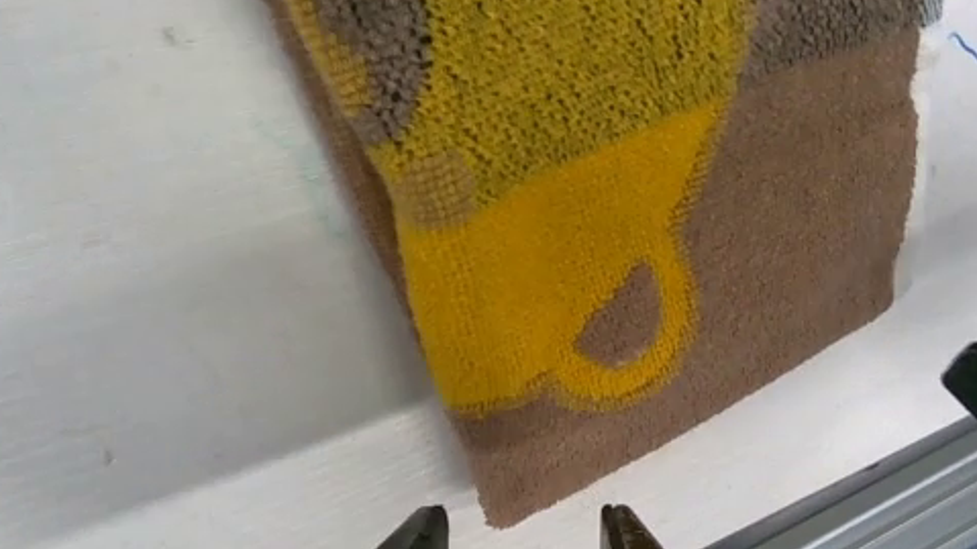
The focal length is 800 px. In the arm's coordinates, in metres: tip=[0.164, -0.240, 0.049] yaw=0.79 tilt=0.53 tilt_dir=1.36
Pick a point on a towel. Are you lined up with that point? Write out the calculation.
Towel: pixel (619, 111)
Spot straight below the gripper: (482, 450)
Error right in the image ≈ 0.029 m
Error up in the image ≈ 0.065 m
Image right, in the arm's axes = (cos(yaw), sin(yaw)) = (cos(0.79), sin(0.79)) = (0.704, 0.710)
Image up, in the arm's axes = (-sin(yaw), cos(yaw)) = (-0.710, 0.704)
Move = error right × image right + error up × image up = 0.029 × (0.704, 0.710) + 0.065 × (-0.710, 0.704) = (-0.026, 0.066) m
Target = tip + move = (0.164, -0.240) + (-0.026, 0.066) = (0.138, -0.174) m
Length of the move = √((-0.026)² + 0.066²) = 0.071 m
Lined up (within 0.02 m)? 0.071 ≥ 0.02, so no
